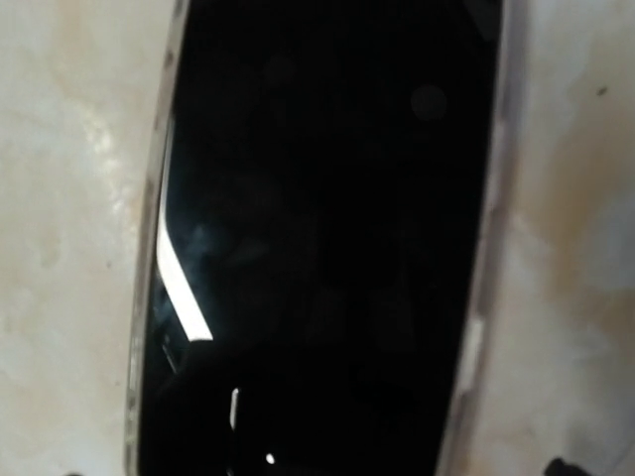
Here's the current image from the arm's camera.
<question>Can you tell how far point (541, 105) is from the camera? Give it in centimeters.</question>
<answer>11.1cm</answer>
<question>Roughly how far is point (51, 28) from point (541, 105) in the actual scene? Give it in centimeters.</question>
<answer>12.6cm</answer>
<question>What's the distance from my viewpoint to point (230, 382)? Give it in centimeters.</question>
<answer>11.6cm</answer>
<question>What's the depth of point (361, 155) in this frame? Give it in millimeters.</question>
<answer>112mm</answer>
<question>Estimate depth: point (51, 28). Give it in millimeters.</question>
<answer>119mm</answer>
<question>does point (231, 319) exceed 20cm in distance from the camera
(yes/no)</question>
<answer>No</answer>
